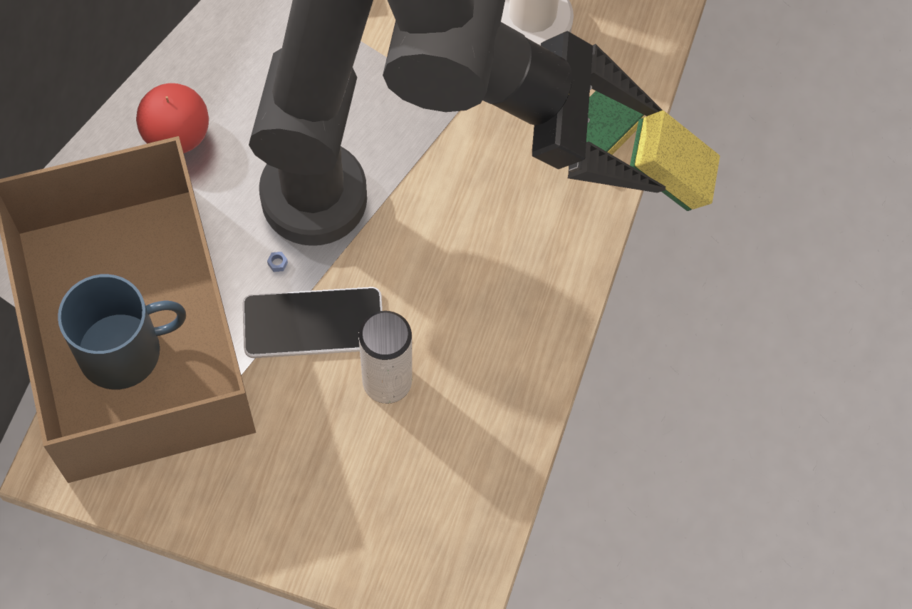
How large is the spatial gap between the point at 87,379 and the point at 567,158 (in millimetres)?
590

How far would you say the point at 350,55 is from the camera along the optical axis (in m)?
1.48

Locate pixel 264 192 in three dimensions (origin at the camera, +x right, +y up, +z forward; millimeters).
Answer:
(-210, 123, 1765)

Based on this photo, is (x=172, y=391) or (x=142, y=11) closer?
(x=172, y=391)

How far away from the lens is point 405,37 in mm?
1355

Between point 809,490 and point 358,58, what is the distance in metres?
1.15

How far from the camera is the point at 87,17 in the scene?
2.40 m

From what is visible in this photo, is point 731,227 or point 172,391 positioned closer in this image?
point 172,391

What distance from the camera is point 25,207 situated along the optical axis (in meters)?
1.73

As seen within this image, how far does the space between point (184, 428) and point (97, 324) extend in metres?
0.19

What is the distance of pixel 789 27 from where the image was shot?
2949 mm

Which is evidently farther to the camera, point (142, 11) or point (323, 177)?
point (142, 11)

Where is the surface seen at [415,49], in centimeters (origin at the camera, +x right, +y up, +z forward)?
(-3.4, 21.3, 134.3)

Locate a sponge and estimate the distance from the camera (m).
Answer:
(675, 160), 1.556 m

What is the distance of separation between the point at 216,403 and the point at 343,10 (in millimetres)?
427

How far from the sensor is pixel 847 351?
2.69m

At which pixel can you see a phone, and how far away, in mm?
(306, 321), 1734 mm

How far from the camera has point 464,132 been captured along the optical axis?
1843 mm

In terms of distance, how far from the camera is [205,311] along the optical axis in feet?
5.71
